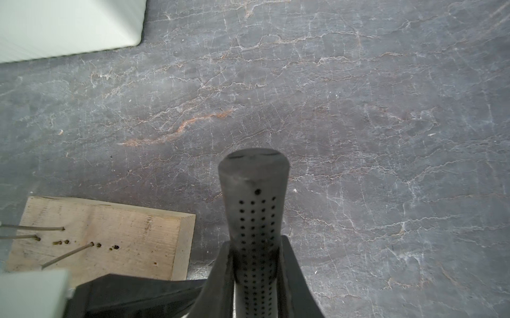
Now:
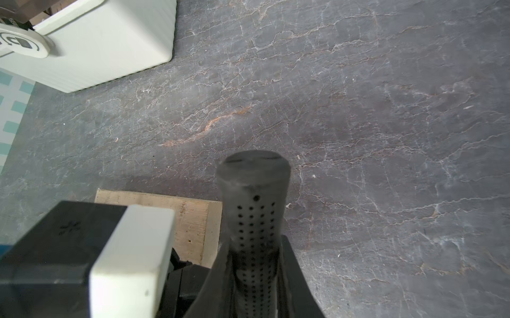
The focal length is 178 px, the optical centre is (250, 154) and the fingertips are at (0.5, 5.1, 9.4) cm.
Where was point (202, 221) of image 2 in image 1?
[171, 240]
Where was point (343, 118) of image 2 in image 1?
[326, 134]
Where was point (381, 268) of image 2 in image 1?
[354, 283]
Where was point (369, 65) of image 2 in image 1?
[351, 83]
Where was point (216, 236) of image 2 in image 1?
[186, 254]
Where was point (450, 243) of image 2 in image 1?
[413, 258]
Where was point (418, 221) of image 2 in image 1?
[388, 238]
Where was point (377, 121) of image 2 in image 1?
[356, 140]
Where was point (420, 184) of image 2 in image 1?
[391, 203]
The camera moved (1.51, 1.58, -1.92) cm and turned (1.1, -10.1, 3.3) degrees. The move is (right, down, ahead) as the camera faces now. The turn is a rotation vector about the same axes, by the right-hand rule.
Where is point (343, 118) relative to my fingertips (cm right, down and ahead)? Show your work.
Same point in image 1: (326, 134)
Lens distortion: small
With the camera's turn undone = (326, 134) rotated by (-1.1, 10.1, -3.3) degrees = (365, 130)
Disparity in x = 365 - 343 = 22 px
Pixels from centre = 365 - 250 = 115 px
Depth = (focal length · move right - pixels from centre · move ahead) / disparity = (178 · 1.51 - 115 · (-1.92)) / 22 = (268.78 - (-220.8)) / 22 = 489.58 / 22 = 22.3 cm
Right of the camera ≈ 11.6 cm
Down from the camera ≈ -4.2 cm
Offset = (right, down, depth) - fingertips = (11.6, -4.2, 22.3) - (0.5, 5.1, 9.4) = (11.1, -9.3, 12.9) cm
If I closed now, would that point be between the fingertips? no
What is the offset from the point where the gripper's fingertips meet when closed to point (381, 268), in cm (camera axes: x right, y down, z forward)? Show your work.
Same point in image 1: (354, 283)
Lens distortion: small
With the camera's turn undone = (354, 283) rotated by (-1.1, 10.1, -3.3) degrees = (413, 299)
Disparity in x = 413 - 381 = 32 px
Pixels from centre = 413 - 250 = 163 px
Depth = (focal length · move right - pixels from centre · move ahead) / disparity = (178 · 1.51 - 163 · (-1.92)) / 32 = (268.78 - (-312.96)) / 32 = 581.74 / 32 = 18.2 cm
Right of the camera ≈ 13.4 cm
Down from the camera ≈ 10.9 cm
Offset = (right, down, depth) - fingertips = (13.4, 10.9, 18.2) - (0.5, 5.1, 9.4) = (12.9, 5.8, 8.8) cm
If I closed now, would that point be between the fingertips? no
